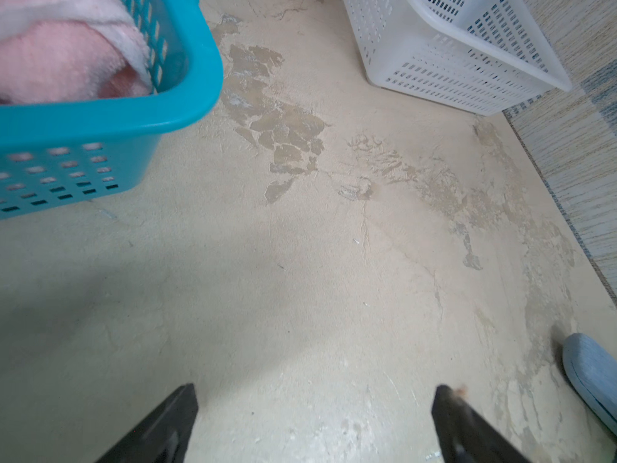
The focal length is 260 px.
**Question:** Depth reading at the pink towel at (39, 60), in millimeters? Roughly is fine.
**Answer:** 80 millimetres

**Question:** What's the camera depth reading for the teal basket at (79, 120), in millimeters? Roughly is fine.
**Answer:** 79 millimetres

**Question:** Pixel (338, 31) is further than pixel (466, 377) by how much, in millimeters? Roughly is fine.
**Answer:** 103 millimetres

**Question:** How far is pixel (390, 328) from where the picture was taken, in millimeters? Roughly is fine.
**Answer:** 227 millimetres

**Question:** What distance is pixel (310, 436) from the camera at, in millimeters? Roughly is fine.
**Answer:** 174 millimetres

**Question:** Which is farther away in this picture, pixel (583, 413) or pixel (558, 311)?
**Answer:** Pixel (558, 311)

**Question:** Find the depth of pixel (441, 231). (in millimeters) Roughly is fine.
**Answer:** 299 millimetres

